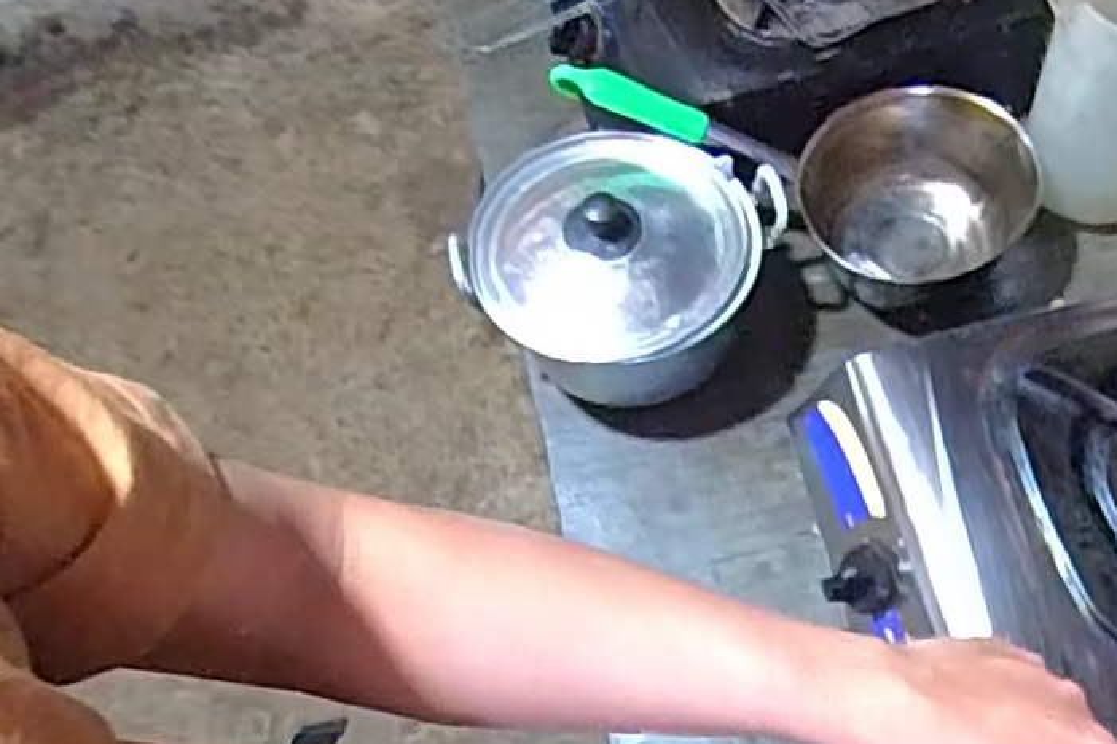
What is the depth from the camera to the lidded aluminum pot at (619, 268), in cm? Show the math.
Opposite edges: (450, 237), (781, 235)
Real span across the view: about 24.7 cm
Span in the image = sqrt((781 - 450)^2 + (237 - 235)^2) = 331 px
Focal length: about 1120 px
Distance from the camera = focal length * real span / span in the image = 1120 * 24.7 / 331 = 83.6 cm
